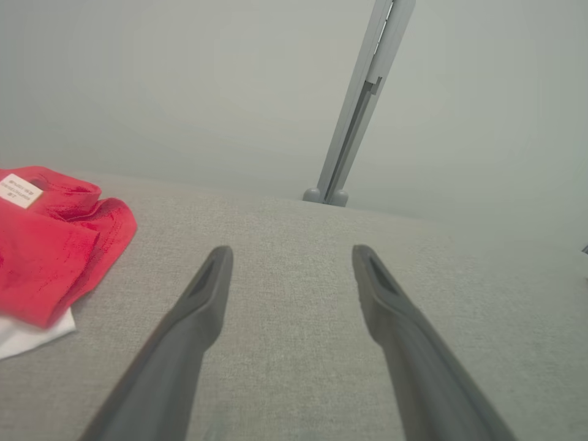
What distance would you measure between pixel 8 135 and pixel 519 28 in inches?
39.76

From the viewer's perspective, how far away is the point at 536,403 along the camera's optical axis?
0.686 ft

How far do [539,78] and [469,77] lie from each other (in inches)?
6.79

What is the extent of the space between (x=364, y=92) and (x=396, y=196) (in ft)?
0.929

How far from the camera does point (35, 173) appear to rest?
0.826 feet

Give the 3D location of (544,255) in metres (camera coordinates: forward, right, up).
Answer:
(0.453, 0.394, -0.055)

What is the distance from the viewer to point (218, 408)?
0.526ft

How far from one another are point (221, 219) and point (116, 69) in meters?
0.409

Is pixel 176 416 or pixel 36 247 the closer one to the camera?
pixel 176 416

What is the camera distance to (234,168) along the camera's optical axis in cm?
66.3

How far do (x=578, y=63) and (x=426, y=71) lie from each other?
0.359m

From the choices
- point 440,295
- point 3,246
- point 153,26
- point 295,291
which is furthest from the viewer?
point 153,26

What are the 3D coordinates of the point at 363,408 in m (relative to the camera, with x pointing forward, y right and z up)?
(0.178, 0.043, -0.117)

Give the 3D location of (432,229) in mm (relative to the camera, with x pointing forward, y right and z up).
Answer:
(423, 198, -14)

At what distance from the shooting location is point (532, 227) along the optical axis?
897 millimetres

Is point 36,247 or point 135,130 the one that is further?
point 135,130

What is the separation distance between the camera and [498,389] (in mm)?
211

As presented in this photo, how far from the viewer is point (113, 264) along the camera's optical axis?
0.226 m

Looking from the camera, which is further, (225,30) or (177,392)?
(225,30)

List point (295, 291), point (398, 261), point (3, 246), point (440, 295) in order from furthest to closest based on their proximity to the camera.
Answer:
point (398, 261)
point (440, 295)
point (295, 291)
point (3, 246)

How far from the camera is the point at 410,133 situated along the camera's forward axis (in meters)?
0.684

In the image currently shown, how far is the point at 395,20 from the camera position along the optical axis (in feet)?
1.827

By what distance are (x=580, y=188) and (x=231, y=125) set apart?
3.240 feet
